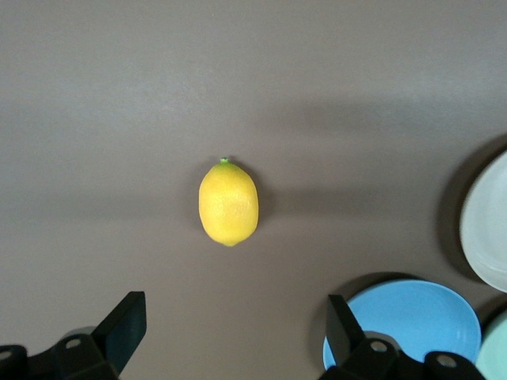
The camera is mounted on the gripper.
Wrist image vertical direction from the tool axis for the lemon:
Up
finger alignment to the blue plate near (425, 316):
9.0 inches right and 4.6 inches down
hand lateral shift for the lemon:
0.7 inches left
